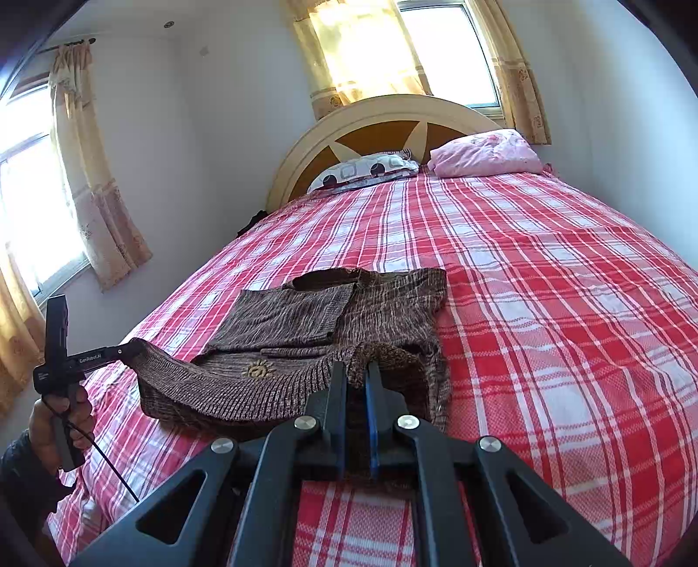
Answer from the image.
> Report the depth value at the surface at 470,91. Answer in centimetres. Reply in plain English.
In camera coordinates, the surface at 470,91 has a depth of 123.8 centimetres.
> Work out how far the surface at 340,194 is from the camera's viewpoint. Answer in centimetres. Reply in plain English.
The surface at 340,194 has a depth from the camera of 138.5 centimetres.
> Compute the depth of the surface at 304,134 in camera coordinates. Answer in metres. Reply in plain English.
The surface at 304,134 appears at a camera distance of 1.565 metres.
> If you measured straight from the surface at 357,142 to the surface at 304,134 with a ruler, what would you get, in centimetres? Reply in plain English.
The actual distance between the surface at 357,142 and the surface at 304,134 is close to 37.5 centimetres.
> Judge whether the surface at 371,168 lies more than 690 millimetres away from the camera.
yes
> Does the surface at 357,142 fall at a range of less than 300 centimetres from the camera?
yes
